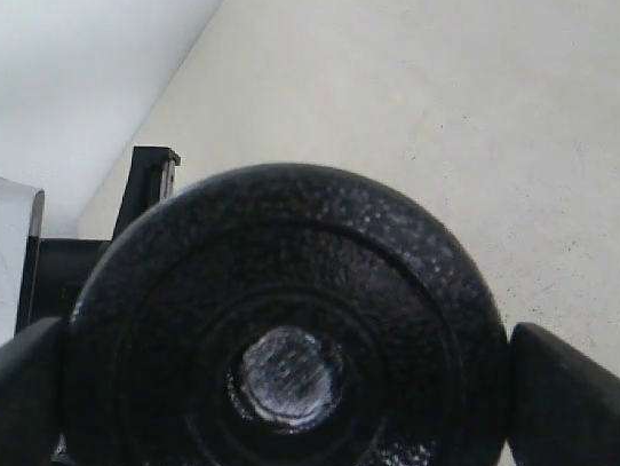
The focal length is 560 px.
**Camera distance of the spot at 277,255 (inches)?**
Looks like 4.0 in.

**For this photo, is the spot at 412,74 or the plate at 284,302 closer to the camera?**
I'd say the plate at 284,302.

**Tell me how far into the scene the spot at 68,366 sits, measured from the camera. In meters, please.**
Close to 0.111 m.

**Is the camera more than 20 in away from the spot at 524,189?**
no

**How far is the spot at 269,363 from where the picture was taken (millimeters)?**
About 101 mm from the camera.

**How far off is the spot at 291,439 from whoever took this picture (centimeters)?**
Estimated at 10.1 cm.

